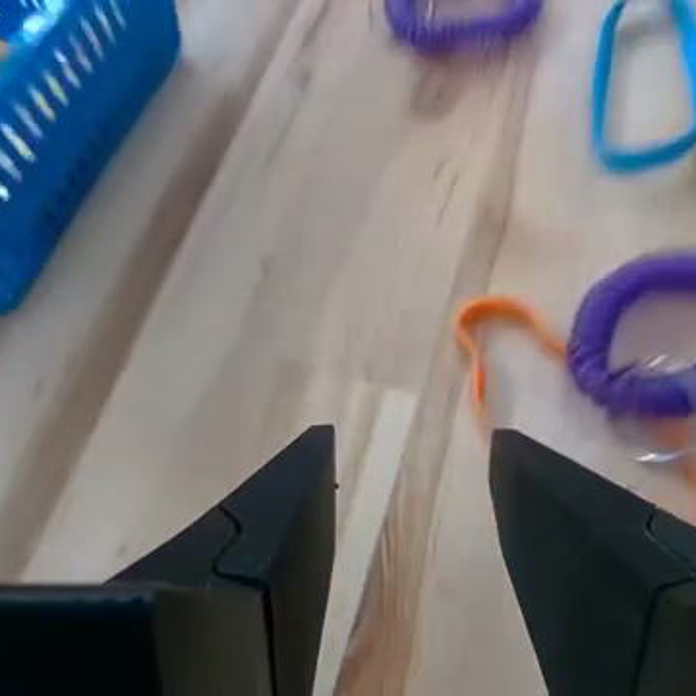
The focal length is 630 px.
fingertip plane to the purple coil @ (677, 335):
6 cm
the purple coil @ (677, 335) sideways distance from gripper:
7 cm to the right
